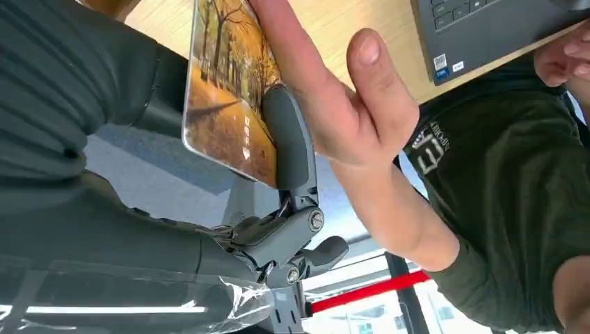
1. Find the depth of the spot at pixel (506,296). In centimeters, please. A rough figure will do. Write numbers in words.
fifty-three centimetres
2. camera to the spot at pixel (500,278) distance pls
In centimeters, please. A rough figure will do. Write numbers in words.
fifty-four centimetres
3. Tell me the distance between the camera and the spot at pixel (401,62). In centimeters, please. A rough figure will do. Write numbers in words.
forty-four centimetres
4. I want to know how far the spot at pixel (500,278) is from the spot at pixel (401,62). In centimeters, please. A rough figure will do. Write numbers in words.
forty-three centimetres
